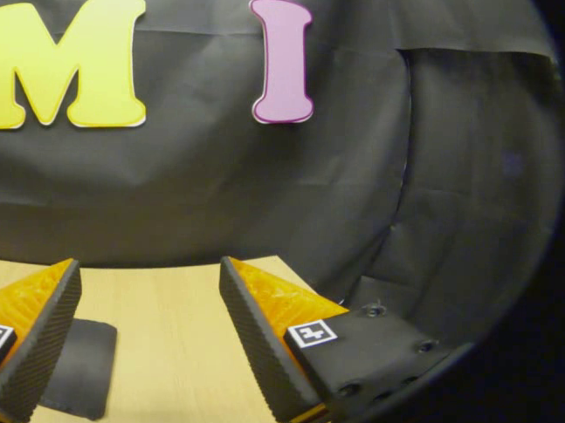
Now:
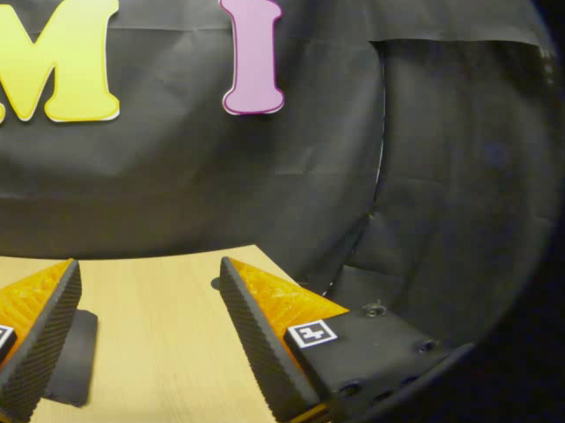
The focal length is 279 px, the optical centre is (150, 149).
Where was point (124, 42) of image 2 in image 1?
[151, 45]
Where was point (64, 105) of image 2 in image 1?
[88, 110]
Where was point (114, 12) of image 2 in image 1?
[141, 14]
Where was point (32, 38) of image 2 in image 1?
[55, 39]
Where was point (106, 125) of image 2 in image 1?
[131, 131]
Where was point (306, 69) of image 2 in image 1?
[335, 77]
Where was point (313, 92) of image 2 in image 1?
[340, 100]
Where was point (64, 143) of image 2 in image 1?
[86, 149]
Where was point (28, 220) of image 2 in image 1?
[47, 226]
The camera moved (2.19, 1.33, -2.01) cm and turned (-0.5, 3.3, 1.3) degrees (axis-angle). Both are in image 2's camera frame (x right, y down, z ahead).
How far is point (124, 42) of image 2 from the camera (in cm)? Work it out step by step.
Same point in image 1: (151, 45)
Lens distortion: too large to triangulate
Estimated depth ≈ 57.5 cm
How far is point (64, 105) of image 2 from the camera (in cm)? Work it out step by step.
Same point in image 1: (88, 110)
Lens distortion: too large to triangulate
Estimated depth ≈ 58.5 cm
